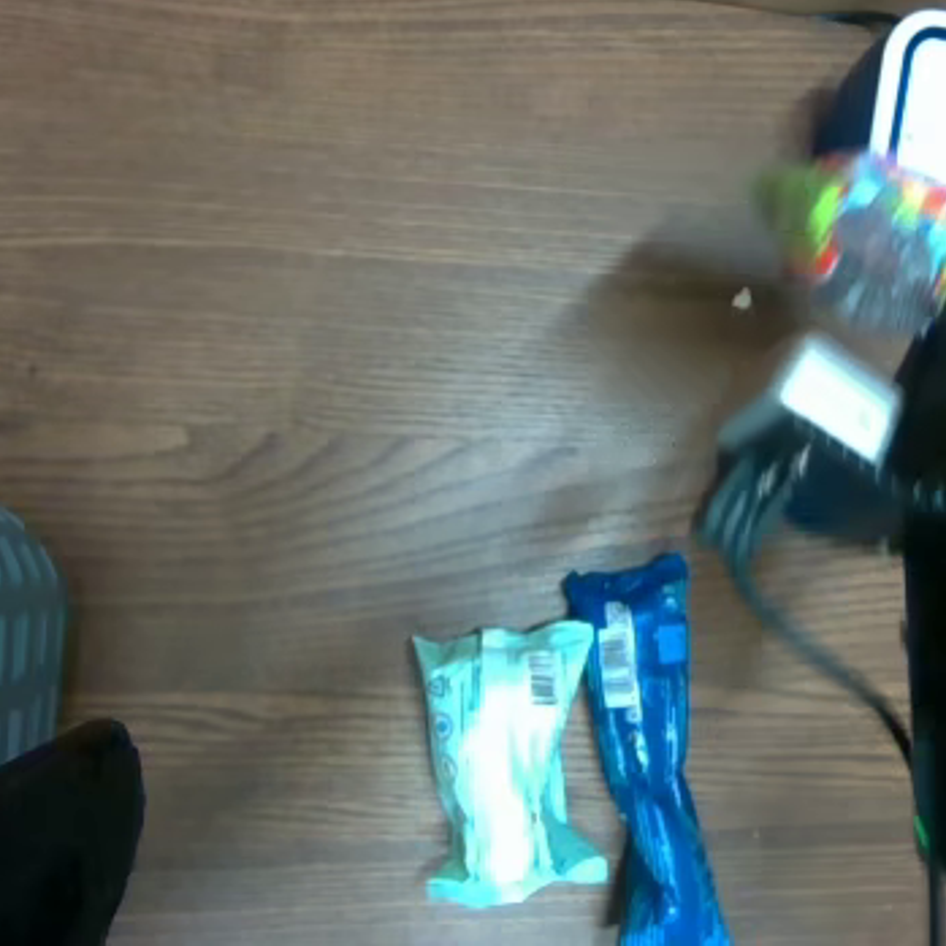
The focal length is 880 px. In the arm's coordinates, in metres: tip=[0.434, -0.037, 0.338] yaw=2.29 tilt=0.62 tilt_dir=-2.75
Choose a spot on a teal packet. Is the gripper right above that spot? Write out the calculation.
Teal packet: pixel (500, 676)
Going straight down, the gripper lands at: (430, 615)
Error right in the picture ≈ 0.030 m
Error up in the picture ≈ -0.026 m
Picture right, in the arm's axes = (cos(yaw), sin(yaw)) = (cos(2.29), sin(2.29)) = (-0.659, 0.752)
Picture up, in the arm's axes = (-sin(yaw), cos(yaw)) = (-0.752, -0.659)
Move = error right × picture right + error up × picture up = 0.030 × (-0.659, 0.752) + (-0.026) × (-0.752, -0.659) = (0.000, 0.040) m
Goal = tip + move = (0.434, -0.037) + (0.000, 0.040) = (0.434, 0.003) m
Distance to move = √(0.000² + 0.040²) = 0.040 m
Lined up (within 0.02 m)? 0.040 ≥ 0.02, so no
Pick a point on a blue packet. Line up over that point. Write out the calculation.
Blue packet: pixel (627, 603)
Going straight down, the gripper lands at: (430, 615)
Error right in the picture ≈ 0.092 m
Error up in the picture ≈ 0.007 m
Picture right, in the arm's axes = (cos(yaw), sin(yaw)) = (cos(2.29), sin(2.29)) = (-0.659, 0.752)
Picture up, in the arm's axes = (-sin(yaw), cos(yaw)) = (-0.752, -0.659)
Move = error right × picture right + error up × picture up = 0.092 × (-0.659, 0.752) + 0.007 × (-0.752, -0.659) = (-0.066, 0.065) m
Goal = tip + move = (0.434, -0.037) + (-0.066, 0.065) = (0.368, 0.028) m
Distance to move = √((-0.066)² + 0.065²) = 0.093 m
Lined up already (within 0.02 m)? 0.093 ≥ 0.02, so no
